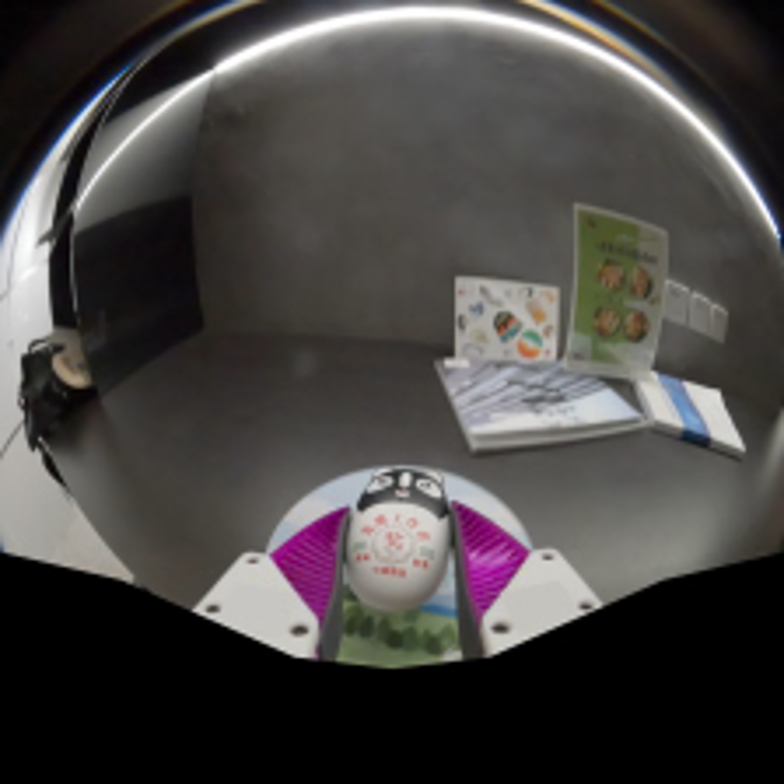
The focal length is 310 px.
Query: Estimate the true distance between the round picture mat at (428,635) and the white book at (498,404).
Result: Straight line: 31.3 centimeters.
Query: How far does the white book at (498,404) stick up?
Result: It stands 2.2 centimeters high.
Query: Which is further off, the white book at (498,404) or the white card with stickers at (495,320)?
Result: The white card with stickers, by depth.
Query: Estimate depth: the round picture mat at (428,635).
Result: Maybe 15.7 centimeters.
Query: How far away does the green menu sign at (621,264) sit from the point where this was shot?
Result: The depth is 39.1 centimeters.
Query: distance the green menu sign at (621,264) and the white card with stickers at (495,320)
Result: Straight line: 27.7 centimeters.
